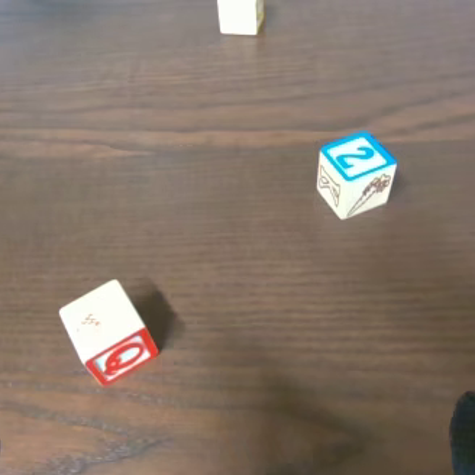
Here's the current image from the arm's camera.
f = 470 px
The estimated length of the block at (106, 328) is 41mm.
The white cube at (356, 168) measures 42mm across.
Measured across, the block at (106, 328) comes to 29mm.
